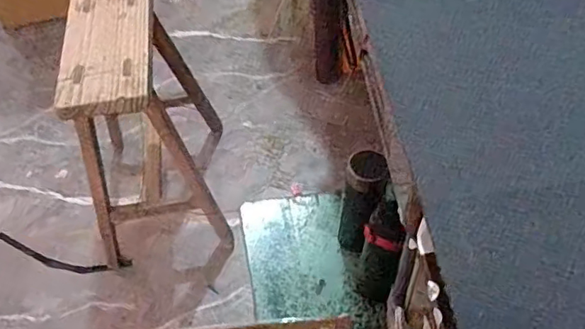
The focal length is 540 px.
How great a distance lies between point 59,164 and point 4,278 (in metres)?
0.362

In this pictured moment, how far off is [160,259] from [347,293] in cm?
57.0

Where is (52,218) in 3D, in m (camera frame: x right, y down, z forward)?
(-0.621, 0.140, 1.362)

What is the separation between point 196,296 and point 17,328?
0.424 m

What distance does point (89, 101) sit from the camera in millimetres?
898

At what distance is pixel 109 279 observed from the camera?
1.259 m

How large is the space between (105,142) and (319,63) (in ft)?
2.147

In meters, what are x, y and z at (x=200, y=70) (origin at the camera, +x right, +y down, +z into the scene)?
(-0.294, -0.297, 1.706)

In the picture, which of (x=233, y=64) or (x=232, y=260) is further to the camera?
(x=233, y=64)

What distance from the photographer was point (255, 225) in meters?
0.989

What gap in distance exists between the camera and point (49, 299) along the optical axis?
1249 mm

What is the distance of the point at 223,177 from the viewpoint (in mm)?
1485

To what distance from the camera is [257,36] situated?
5.922 feet

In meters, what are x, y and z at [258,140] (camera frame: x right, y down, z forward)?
(-0.100, -0.069, 1.538)

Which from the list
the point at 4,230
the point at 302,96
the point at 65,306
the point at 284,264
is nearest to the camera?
the point at 284,264

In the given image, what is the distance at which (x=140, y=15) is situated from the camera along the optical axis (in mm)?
1052

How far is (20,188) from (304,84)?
0.865m

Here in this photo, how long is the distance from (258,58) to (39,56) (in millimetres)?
778

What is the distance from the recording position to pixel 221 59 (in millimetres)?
1736

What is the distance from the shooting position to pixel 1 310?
49.00 inches

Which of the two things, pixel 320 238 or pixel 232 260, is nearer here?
pixel 320 238

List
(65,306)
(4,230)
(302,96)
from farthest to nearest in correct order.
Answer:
(302,96), (4,230), (65,306)

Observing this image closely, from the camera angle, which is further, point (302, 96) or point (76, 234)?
point (302, 96)
